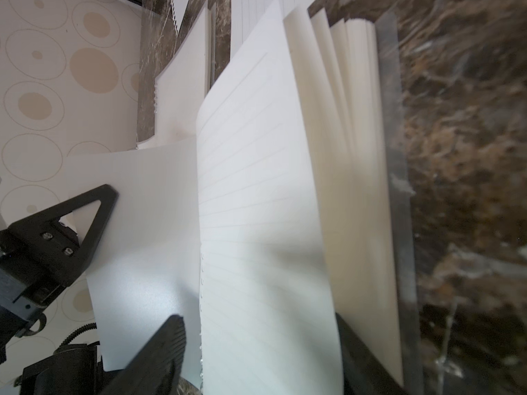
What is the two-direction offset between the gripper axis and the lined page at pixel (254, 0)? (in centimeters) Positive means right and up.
[-0.2, 12.7]
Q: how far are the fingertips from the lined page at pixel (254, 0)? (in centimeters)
18.8
